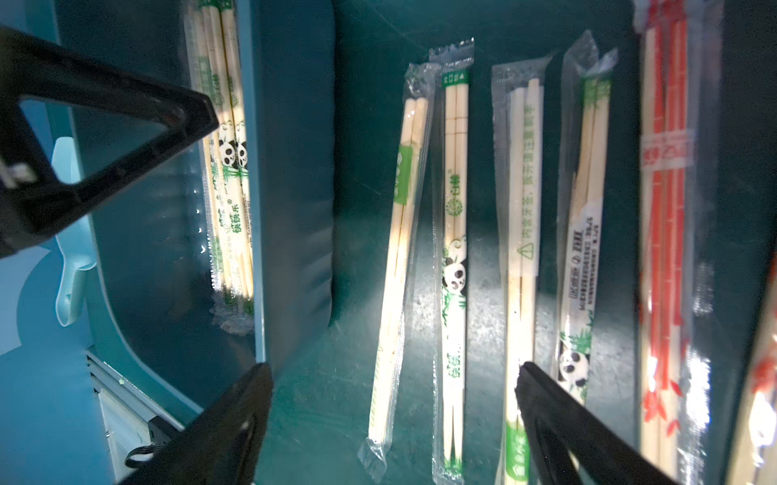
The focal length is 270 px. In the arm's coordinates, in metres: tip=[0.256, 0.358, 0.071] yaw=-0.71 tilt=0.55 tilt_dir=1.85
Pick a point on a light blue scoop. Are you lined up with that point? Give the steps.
Light blue scoop: pixel (77, 261)
Where the gripper would land: (439, 317)
Offset right in the image ≈ -0.436 m
Offset up in the image ≈ -0.022 m (measured parallel to the ground, though from here the point appears above the landing spot)
Image right, in the arm's axes = (cos(yaw), sin(yaw)) = (cos(-0.71), sin(-0.71)) = (0.758, -0.652)
Image up, in the arm's axes = (-sin(yaw), cos(yaw)) = (0.652, 0.758)
Move = offset right × image right + offset up × image up = -0.436 × (0.758, -0.652) + (-0.022) × (0.652, 0.758) = (-0.345, 0.268) m
Goal = tip + move = (0.256, 0.358) + (-0.345, 0.268) = (-0.089, 0.626) m
Distance to move = √((-0.345)² + 0.268²) = 0.437 m
Lined up (within 0.02 m)? 0.437 ≥ 0.02, so no
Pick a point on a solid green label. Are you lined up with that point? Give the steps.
Solid green label: pixel (406, 150)
Where the gripper would land: (439, 317)
Offset right in the image ≈ -0.018 m
Offset up in the image ≈ 0.081 m
Image right, in the arm's axes = (cos(yaw), sin(yaw)) = (cos(-0.71), sin(-0.71)) = (0.758, -0.652)
Image up, in the arm's axes = (-sin(yaw), cos(yaw)) = (0.652, 0.758)
Move = offset right × image right + offset up × image up = -0.018 × (0.758, -0.652) + 0.081 × (0.652, 0.758) = (0.039, 0.073) m
Goal = tip + move = (0.256, 0.358) + (0.039, 0.073) = (0.295, 0.431) m
Distance to move = √(0.039² + 0.073²) = 0.083 m
Lined up (within 0.02 m)? 0.083 ≥ 0.02, so no
